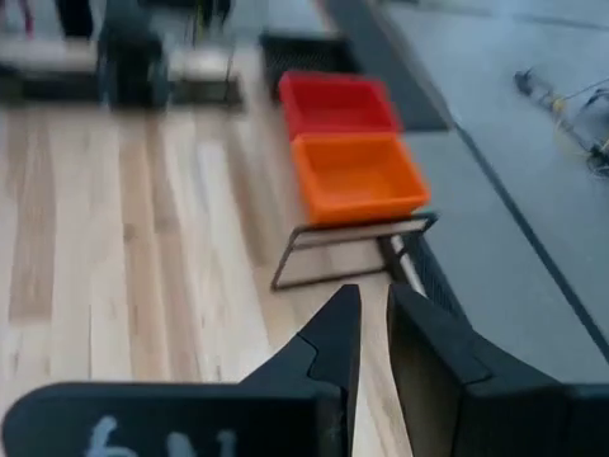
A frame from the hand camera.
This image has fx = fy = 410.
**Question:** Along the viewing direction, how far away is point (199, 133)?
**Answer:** 30.9 inches

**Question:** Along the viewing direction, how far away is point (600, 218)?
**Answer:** 89.4 inches

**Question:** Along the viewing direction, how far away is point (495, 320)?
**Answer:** 67.2 inches

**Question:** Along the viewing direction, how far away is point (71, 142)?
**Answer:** 27.8 inches

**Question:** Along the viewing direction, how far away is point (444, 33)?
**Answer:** 130.0 inches

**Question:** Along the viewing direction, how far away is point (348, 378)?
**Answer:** 2.5 inches

